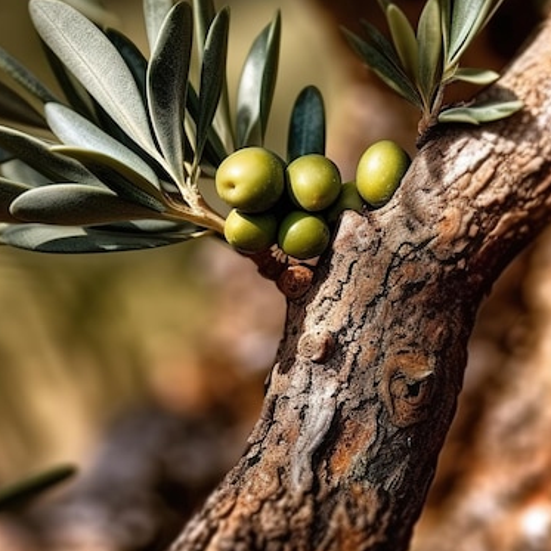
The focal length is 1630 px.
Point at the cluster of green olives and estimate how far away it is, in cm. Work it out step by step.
Location: (300, 195)
Opposite edges: (228, 214), (406, 170)
Apparent span = sqrt((406 - 228)^2 + (214 - 170)^2) = 183 px
Real span: about 4.8 cm
Distance from the camera = focal length * real span / apparent span = 1630 * 4.8 / 183 = 42.8 cm
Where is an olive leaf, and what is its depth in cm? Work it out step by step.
Location: (257, 86)
Opposite edges: (244, 145), (276, 12)
Apparent span = sqrt((276 - 244)^2 + (145 - 12)^2) = 137 px
Real span: about 3.8 cm
Distance from the camera = focal length * real span / apparent span = 1630 * 3.8 / 137 = 45.2 cm
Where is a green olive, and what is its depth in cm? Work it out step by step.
Location: (250, 179)
Opposite edges: (216, 188), (284, 170)
Apparent span = sqrt((284 - 216)^2 + (188 - 170)^2) = 70 px
Real span: about 1.8 cm
Distance from the camera = focal length * real span / apparent span = 1630 * 1.8 / 70 = 41.9 cm
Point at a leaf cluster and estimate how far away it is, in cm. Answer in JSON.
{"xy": [113, 127], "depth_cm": 45.1}
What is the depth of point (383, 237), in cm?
42.6
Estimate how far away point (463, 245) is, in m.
0.428
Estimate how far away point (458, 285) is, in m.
0.431
